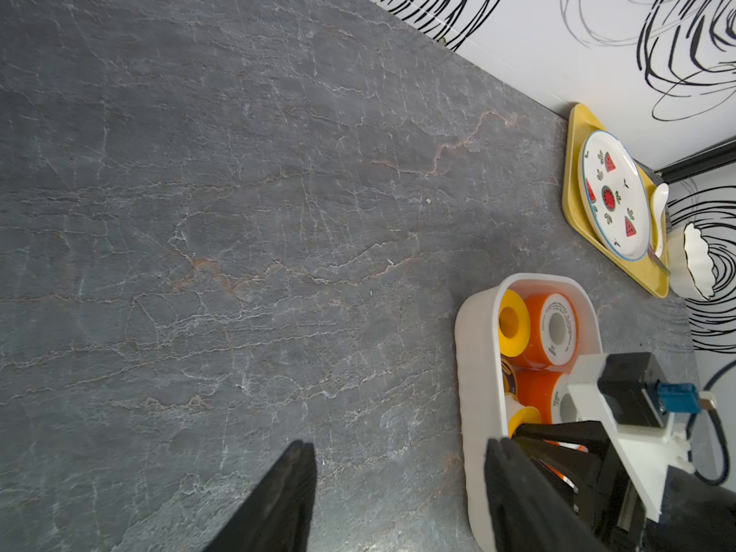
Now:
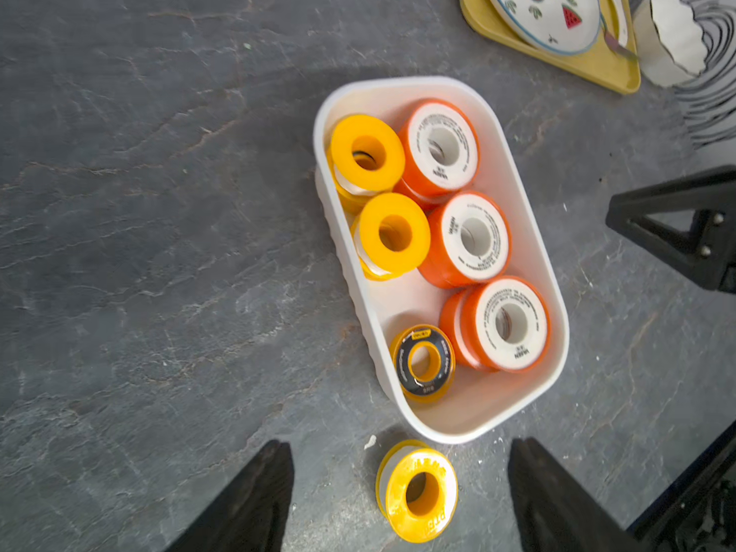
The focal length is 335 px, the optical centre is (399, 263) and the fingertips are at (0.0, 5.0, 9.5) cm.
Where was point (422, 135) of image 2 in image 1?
[546, 316]
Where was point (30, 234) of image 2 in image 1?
[261, 322]
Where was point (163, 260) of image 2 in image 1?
[342, 366]
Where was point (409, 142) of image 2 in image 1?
[539, 321]
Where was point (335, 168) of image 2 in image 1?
[496, 331]
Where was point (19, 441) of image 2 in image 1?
[209, 514]
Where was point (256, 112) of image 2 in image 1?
[424, 255]
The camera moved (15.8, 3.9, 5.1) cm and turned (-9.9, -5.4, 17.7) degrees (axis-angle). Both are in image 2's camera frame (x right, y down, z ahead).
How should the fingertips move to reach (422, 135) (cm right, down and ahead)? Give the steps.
Same point in image 1: (546, 316)
Lens distortion: small
With the camera's turn undone = (546, 316) rotated by (9.9, 5.4, -17.7) degrees = (586, 205)
Disparity in x = 586 - 422 = 164 px
Pixels from centre = 586 - 399 = 187 px
Depth = (focal length * move right - pixels from centre * move ahead) / disparity = (335 * 15.8 - 187 * 5.1) / 164 = (5293 - 953.7) / 164 = 4339.3 / 164 = 26.5 cm
Right of the camera: about 1.8 cm
Down from the camera: about -9.5 cm
From the fingertips = (right, down, depth) - fingertips = (1.8, -9.5, 26.5) - (0.0, 5.0, 9.5) = (1.8, -14.5, 17.0) cm
Between the fingers? no
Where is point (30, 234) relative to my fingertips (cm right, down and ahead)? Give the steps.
Same point in image 1: (261, 322)
Lens distortion: small
With the camera's turn undone = (261, 322) rotated by (9.9, 5.4, -17.7) degrees = (313, 296)
Disparity in x = 313 - 30 = 283 px
Pixels from centre = 313 - 399 = -86 px
Depth = (focal length * move right - pixels from centre * move ahead) / disparity = (335 * 15.8 - (-86) * 5.1) / 283 = (5293 - (-438.6)) / 283 = 5731.6 / 283 = 20.3 cm
Right of the camera = (x - centre x) * depth / focal length = (30 - 399) * 20.3 / 335 = -22.4 cm
Down from the camera = (y - centre y) * depth / focal length = (234 - 263) * 20.3 / 335 = -1.8 cm
From the fingertips = (right, down, depth) - fingertips = (-22.4, -1.8, 20.3) - (0.0, 5.0, 9.5) = (-22.4, -6.8, 10.8) cm
Between the fingers? no
